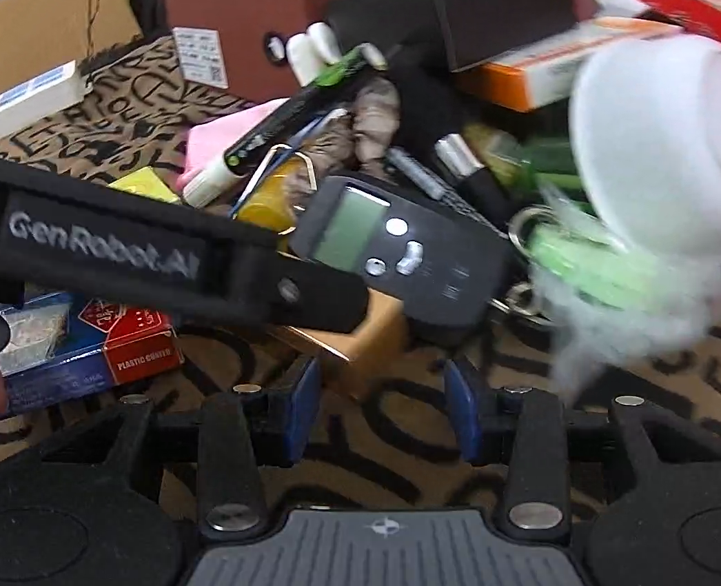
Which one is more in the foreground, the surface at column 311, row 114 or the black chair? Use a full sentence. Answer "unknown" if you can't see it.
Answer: unknown
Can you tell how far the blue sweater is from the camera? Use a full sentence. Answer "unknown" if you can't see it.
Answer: unknown
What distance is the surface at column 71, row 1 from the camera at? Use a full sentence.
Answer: Looking through the camera, the surface at column 71, row 1 is about 56.2 centimetres away.
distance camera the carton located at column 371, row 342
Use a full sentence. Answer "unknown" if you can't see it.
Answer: The distance from the camera to the carton located at column 371, row 342 is 17.1 centimetres.
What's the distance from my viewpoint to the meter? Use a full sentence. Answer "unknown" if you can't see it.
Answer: The camera's distance to the meter comes out to 18.8 centimetres.
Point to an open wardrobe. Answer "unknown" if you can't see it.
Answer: unknown
